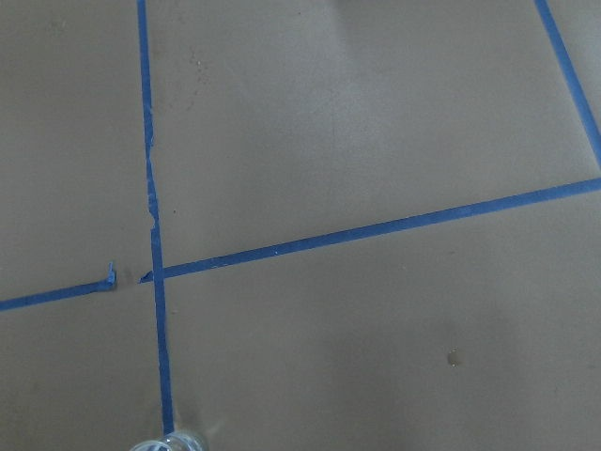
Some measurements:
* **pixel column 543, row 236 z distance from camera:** 0.358 m.
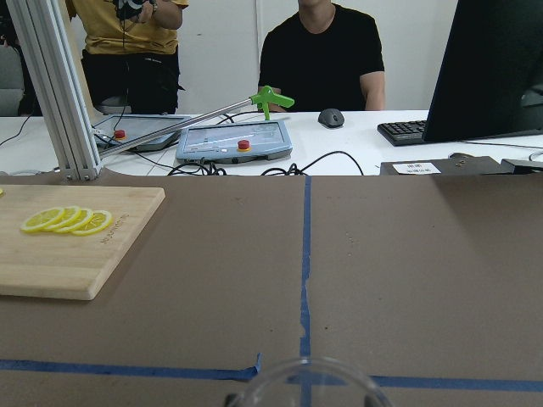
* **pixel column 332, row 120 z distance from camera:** 1.189 m.
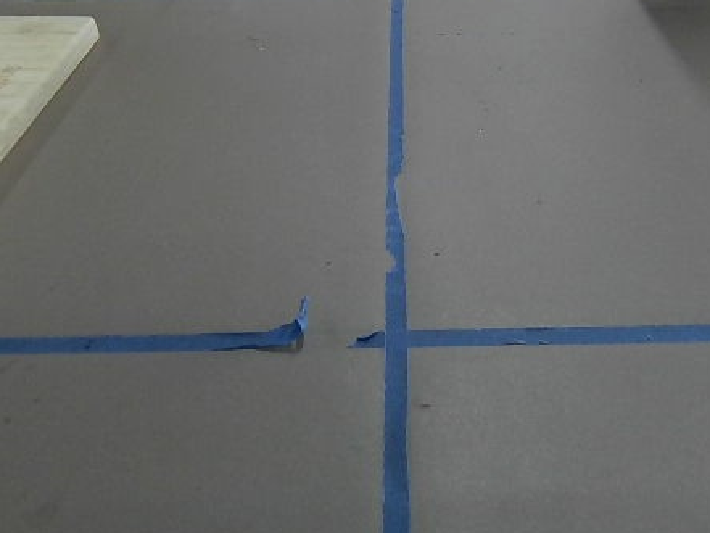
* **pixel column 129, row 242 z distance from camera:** 0.398 m.
